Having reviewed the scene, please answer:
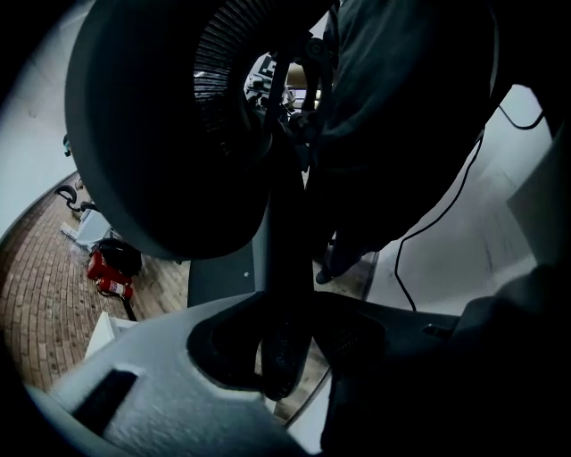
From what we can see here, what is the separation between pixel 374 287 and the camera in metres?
0.76

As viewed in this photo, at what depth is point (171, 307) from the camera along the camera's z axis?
0.90m

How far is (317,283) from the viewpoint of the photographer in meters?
0.98

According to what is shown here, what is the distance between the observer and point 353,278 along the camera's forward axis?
37.74 inches
